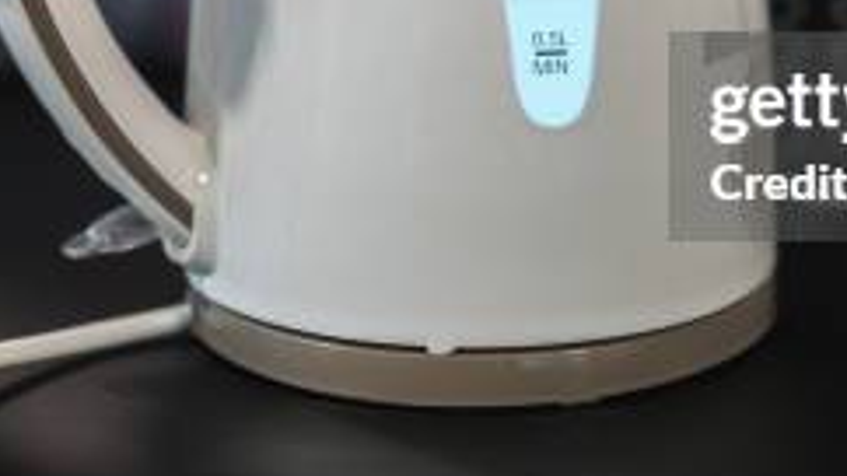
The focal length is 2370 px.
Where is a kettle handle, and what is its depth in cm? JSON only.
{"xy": [64, 8], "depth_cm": 59.6}
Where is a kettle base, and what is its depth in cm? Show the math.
Position in the image: (481, 365)
Edges: (215, 351), (768, 323)
Span in the image = sqrt((768 - 215)^2 + (351 - 323)^2) = 554 px
Real span: about 14.0 cm
Depth = focal length * real span / span in the image = 2370 * 14.0 / 554 = 59.9 cm
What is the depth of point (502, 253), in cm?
59.0
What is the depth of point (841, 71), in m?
0.687
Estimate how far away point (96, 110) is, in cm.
60.5
